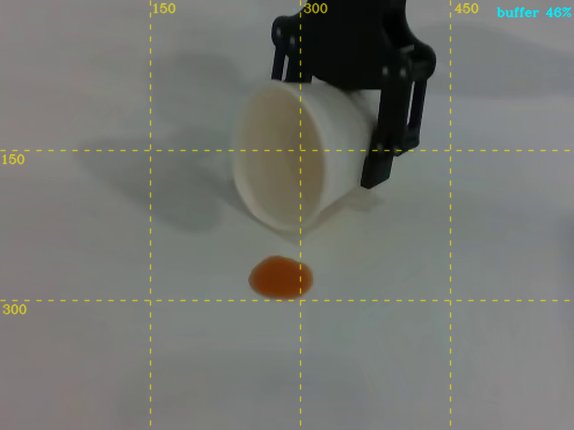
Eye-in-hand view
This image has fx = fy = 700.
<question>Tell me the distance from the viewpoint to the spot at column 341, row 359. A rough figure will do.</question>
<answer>around 0.32 m</answer>
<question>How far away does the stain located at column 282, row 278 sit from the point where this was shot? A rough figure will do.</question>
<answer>around 0.35 m</answer>
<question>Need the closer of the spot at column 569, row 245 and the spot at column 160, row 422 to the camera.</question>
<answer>the spot at column 160, row 422</answer>
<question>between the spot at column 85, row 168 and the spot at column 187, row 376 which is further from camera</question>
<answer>the spot at column 85, row 168</answer>
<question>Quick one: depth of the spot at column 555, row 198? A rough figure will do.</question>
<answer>around 0.43 m</answer>
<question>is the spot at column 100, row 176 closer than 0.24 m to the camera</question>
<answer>nope</answer>
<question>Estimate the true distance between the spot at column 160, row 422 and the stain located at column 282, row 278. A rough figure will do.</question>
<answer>around 0.10 m</answer>
